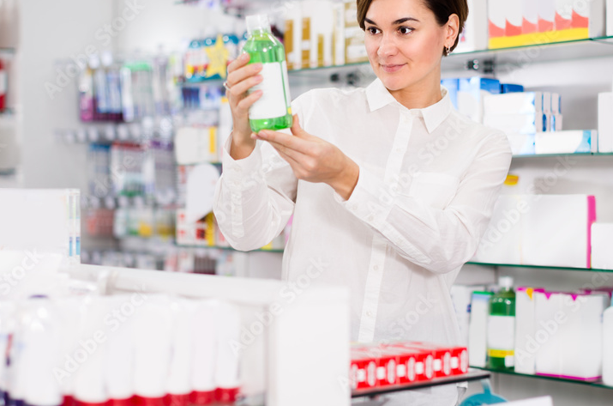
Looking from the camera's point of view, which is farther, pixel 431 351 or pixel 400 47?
pixel 400 47

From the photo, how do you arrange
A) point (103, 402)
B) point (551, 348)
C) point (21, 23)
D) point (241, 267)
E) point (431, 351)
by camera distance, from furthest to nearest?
point (21, 23)
point (241, 267)
point (551, 348)
point (431, 351)
point (103, 402)

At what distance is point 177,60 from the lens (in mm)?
5083

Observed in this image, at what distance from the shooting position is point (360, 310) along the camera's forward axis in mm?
1927

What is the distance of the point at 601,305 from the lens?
9.38 ft

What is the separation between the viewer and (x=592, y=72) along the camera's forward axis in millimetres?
3170

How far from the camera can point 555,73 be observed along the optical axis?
129 inches

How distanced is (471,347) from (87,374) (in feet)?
7.42

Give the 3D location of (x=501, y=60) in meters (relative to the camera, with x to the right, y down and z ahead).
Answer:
(0.74, -0.54, 3.34)

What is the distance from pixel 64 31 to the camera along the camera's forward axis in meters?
5.74

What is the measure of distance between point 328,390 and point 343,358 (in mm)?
49

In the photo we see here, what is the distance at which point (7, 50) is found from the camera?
5.65m

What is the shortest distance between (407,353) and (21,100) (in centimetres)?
475

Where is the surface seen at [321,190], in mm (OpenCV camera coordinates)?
(35, -27, 1983)

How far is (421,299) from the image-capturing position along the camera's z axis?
1.95 metres

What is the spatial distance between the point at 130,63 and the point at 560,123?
320 cm

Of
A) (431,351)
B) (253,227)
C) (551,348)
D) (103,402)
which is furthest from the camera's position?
(551,348)

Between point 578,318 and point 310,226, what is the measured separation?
1316 mm

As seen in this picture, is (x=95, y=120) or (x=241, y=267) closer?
(x=241, y=267)

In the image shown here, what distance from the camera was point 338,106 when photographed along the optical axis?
2.05 metres

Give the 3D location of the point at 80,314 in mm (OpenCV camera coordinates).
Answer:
(-296, 146, 1161)

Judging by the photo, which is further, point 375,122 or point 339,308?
point 375,122

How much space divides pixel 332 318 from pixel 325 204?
2.57 feet
